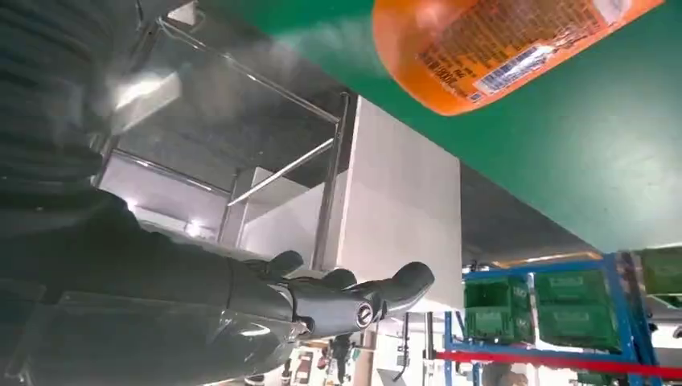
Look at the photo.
* **depth at the point at (328,262) (cm):** 101.4
